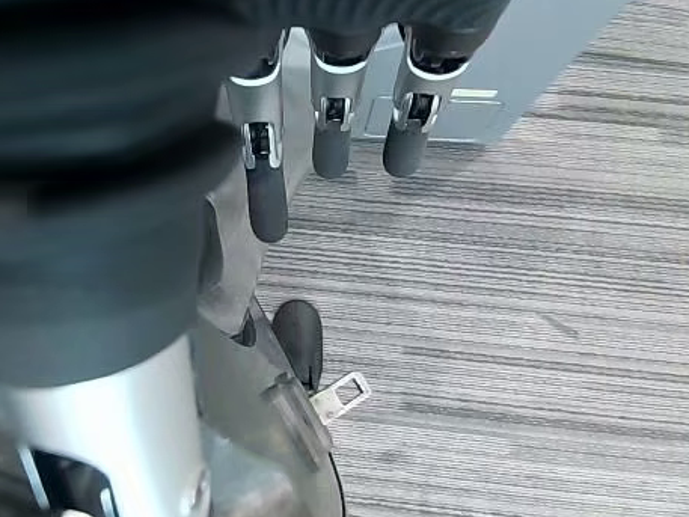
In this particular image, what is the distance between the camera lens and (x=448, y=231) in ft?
1.934

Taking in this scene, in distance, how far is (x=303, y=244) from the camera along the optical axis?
1.882 ft

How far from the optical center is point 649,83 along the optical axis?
0.639 meters

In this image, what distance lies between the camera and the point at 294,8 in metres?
0.072

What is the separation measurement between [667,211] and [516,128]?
0.654 feet

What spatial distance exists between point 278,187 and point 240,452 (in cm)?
9.7

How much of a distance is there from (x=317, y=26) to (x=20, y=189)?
5.1 cm

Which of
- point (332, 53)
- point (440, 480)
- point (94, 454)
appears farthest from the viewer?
point (440, 480)

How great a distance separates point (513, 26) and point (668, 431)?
47.2 cm

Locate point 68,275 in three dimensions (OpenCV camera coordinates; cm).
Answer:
(-3.3, 0.2, 5.4)

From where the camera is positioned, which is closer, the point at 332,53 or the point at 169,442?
the point at 169,442

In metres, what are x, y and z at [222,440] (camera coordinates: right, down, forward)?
(-0.040, 0.060, 0.152)

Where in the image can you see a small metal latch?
(338, 392)

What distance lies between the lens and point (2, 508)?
8.4 cm

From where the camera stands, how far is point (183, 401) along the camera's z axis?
7.8cm

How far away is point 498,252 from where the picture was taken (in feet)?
1.934

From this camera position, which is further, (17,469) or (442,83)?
(442,83)

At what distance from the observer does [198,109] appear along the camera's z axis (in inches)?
2.35
